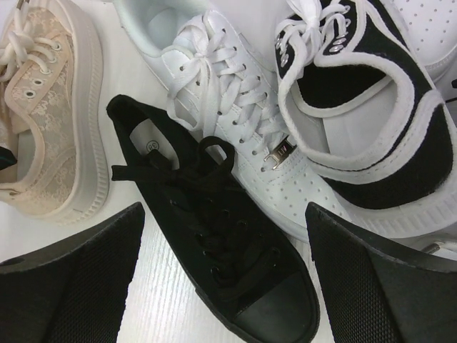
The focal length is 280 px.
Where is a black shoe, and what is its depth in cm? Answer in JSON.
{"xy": [246, 271], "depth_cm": 21.1}
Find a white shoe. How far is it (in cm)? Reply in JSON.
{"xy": [216, 80], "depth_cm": 18.8}
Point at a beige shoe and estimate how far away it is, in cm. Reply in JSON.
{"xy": [51, 69], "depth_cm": 25.6}
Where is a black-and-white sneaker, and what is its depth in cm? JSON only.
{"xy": [364, 111], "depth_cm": 18.6}
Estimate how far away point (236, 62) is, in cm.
19.6
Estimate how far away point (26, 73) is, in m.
0.244
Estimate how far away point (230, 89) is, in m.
0.195
